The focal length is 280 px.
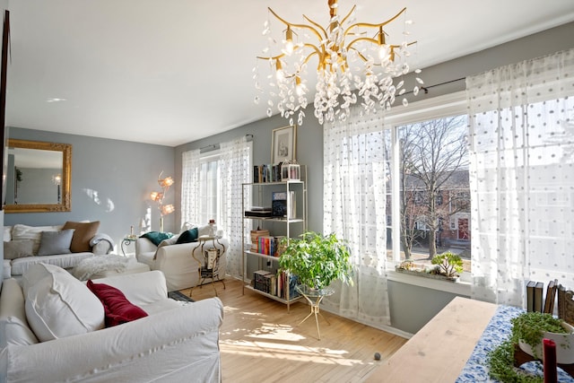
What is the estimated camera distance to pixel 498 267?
2.14 meters

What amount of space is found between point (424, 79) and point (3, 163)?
317cm

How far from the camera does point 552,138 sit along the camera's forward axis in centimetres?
191

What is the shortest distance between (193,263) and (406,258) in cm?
302

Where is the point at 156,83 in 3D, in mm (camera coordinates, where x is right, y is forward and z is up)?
(-1397, 2988, 1152)

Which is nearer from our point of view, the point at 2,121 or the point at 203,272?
the point at 2,121

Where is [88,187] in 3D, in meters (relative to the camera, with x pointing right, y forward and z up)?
(-3.76, 5.29, 0.07)

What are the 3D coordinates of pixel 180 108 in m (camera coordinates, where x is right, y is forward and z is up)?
(-1.46, 3.84, 1.14)

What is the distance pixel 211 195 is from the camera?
543cm

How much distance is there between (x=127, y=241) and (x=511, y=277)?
5.85m

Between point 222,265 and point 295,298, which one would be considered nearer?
point 295,298

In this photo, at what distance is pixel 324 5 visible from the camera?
5.85ft

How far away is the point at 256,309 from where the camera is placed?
3359mm

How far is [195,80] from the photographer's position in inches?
115

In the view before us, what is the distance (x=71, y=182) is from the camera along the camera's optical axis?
5.10 meters

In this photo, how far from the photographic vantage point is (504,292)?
2.09 m

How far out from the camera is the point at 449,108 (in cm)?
251

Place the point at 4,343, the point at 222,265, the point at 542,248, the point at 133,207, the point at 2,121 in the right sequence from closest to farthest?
1. the point at 4,343
2. the point at 2,121
3. the point at 542,248
4. the point at 222,265
5. the point at 133,207

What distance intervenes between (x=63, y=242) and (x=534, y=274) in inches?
224

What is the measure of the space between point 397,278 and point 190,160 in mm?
4644

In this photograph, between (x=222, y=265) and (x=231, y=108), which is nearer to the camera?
(x=231, y=108)

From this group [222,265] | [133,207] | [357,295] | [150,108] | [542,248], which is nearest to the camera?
[542,248]

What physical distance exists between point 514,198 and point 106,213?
6.25 m
